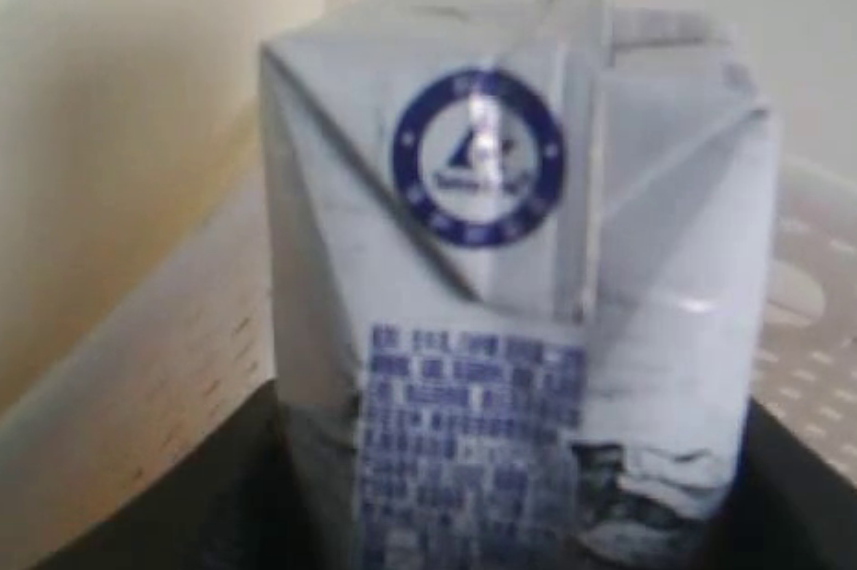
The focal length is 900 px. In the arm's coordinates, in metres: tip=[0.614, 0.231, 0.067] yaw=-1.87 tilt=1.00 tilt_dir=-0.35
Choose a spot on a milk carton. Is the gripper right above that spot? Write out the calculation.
Milk carton: pixel (519, 339)
Spot straight below the gripper: (506, 446)
Error right in the picture: about -0.005 m
Error up in the picture: about -0.009 m (measured in the arm's xy plane; from this camera angle, the point appears above the landing spot)
Picture right, in the arm's axes = (cos(yaw), sin(yaw)) = (cos(-1.87), sin(-1.87)) = (-0.295, -0.956)
Picture up, in the arm's axes = (-sin(yaw), cos(yaw)) = (0.956, -0.295)
Move = error right * picture right + error up * picture up = -0.005 * (-0.295, -0.956) + (-0.009) * (0.956, -0.295) = (-0.007, 0.007) m
Target = tip + move = (0.614, 0.231) + (-0.007, 0.007) = (0.607, 0.238) m
Length of the move = sqrt((-0.007)^2 + 0.007^2) = 0.010 m
Lined up (within 0.02 m)? 0.010 < 0.02, so yes
